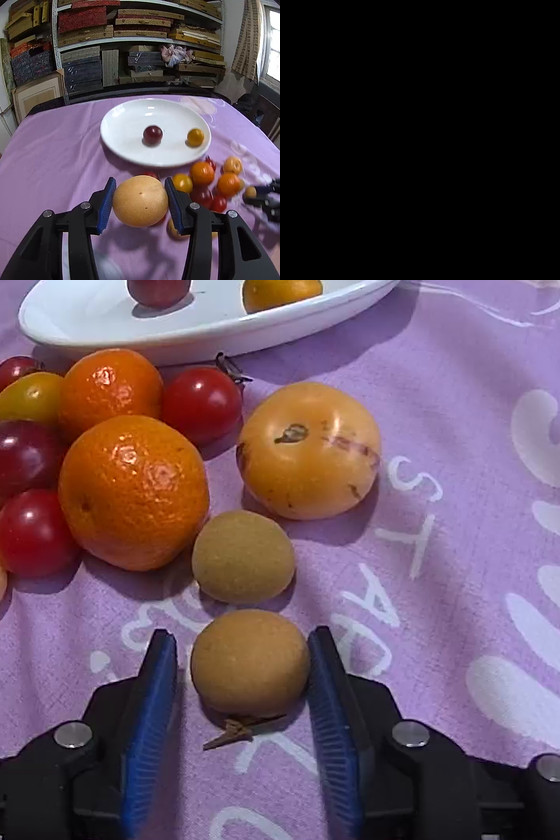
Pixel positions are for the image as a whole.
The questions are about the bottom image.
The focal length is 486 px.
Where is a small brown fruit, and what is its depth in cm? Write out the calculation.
Location: (249, 664)
Edge pixels: (249, 609), (249, 718)
Size in the image = 718 - 609 = 109 px
Real size ≈ 2.7 cm
Depth = focal length * real size / size in the image = 486 * 2.7 / 109 = 12.0 cm
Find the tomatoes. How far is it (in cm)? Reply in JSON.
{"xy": [34, 532], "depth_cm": 14.8}
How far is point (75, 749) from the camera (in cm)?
7.1
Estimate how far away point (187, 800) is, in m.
0.110
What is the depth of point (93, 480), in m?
0.134
